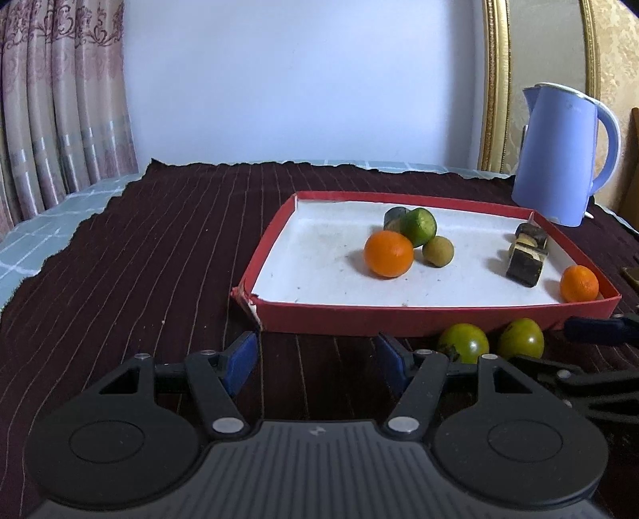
closer: pixel <265, 278> or pixel <165, 498>: pixel <165, 498>
pixel <100, 221> → pixel <138, 312> length: 27.6 cm
pixel <168, 97>/pixel <138, 312> farther from lens: pixel <168, 97>
depth of pixel <273, 248>: 26.1 cm
depth of pixel <100, 221>: 37.8 cm
